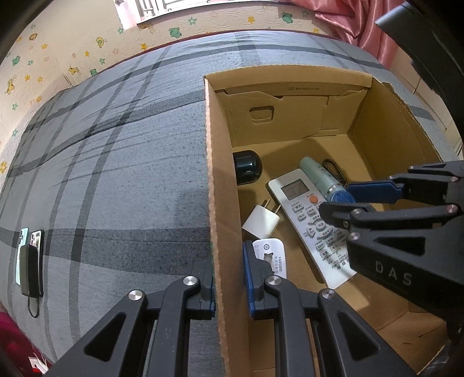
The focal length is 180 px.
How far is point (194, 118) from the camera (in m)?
0.283
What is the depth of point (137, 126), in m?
0.303
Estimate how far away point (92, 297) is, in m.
0.160
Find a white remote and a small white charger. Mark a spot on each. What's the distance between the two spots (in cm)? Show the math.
White remote: pixel (295, 192), depth ≈ 18.4 cm
Small white charger: pixel (261, 223), depth ≈ 16.6 cm
Gap across the image ≈ 5.1 cm
Depth gap = 18.4 - 16.6 = 1.8 cm
Straight-line distance = sqrt(gap across the image^2 + depth gap^2) = sqrt(5.1^2 + 1.8^2) = 5.4 cm
